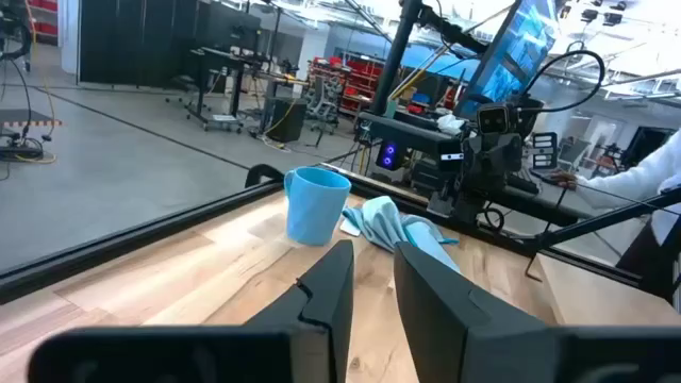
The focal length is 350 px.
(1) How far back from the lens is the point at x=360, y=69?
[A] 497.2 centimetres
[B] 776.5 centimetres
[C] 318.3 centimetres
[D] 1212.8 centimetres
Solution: A
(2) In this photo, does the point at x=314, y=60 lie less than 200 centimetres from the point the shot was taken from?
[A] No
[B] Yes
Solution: A
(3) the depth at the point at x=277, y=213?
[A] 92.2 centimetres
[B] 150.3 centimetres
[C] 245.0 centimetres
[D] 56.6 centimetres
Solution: D
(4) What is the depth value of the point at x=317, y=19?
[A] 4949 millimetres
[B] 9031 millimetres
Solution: A
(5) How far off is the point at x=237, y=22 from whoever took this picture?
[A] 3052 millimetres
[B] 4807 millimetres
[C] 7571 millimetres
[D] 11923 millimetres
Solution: B
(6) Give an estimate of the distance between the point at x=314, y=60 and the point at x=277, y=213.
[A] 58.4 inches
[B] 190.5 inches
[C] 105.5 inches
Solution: B
